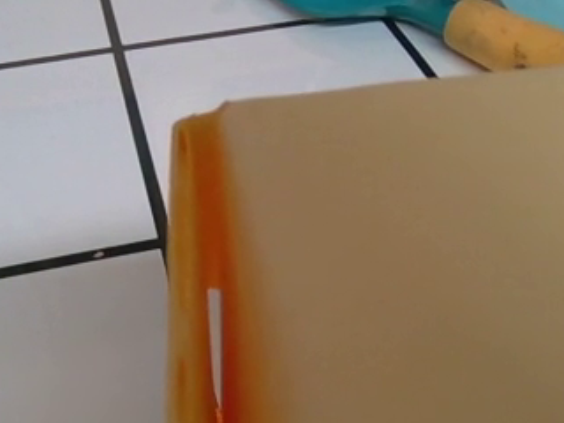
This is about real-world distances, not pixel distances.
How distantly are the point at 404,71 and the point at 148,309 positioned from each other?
0.128 metres

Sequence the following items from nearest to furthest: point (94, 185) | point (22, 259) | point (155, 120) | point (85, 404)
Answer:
point (85, 404)
point (22, 259)
point (94, 185)
point (155, 120)

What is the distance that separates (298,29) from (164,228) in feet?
0.366

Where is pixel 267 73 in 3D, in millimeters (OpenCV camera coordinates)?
(-5, -46, 243)

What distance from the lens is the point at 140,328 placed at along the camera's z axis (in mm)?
161

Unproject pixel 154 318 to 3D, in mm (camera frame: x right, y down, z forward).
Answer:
(-31, 26, 164)

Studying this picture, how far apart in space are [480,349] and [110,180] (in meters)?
0.141

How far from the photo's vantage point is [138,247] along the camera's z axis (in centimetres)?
18.1

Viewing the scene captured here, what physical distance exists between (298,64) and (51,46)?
89mm

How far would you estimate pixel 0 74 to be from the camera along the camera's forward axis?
0.240 metres

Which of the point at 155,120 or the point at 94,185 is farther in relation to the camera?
the point at 155,120

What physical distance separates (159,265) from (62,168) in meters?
0.050

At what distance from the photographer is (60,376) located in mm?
151

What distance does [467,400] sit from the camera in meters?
0.076

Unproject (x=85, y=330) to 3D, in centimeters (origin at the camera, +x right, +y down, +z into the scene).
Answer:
(-4.6, 2.8, 16.0)

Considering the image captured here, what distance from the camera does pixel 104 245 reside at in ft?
0.595

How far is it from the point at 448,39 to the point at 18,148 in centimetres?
14.6

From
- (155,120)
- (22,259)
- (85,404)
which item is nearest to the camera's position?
(85,404)

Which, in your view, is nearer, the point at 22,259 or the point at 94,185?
the point at 22,259

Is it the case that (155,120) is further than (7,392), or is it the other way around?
(155,120)

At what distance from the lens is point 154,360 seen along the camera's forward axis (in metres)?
0.155

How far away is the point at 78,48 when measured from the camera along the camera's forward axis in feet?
0.829

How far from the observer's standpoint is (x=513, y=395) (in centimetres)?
7.6
